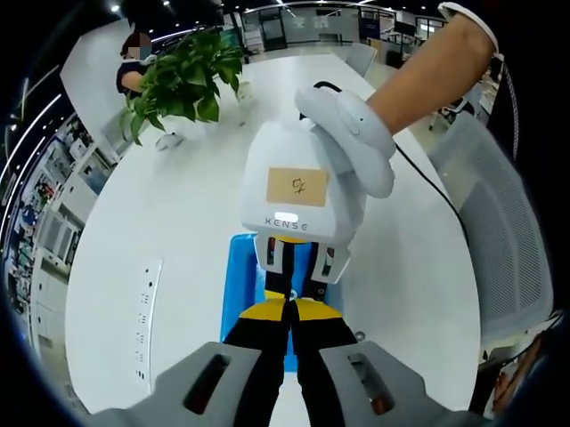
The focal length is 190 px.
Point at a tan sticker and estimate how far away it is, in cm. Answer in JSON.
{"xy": [289, 186], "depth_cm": 7.9}
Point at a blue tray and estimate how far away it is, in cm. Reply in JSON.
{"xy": [244, 289], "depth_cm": 24.3}
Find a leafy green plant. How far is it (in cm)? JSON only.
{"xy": [179, 84], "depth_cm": 30.7}
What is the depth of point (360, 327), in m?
0.20
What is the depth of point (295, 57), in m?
1.12
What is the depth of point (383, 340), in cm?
18.4
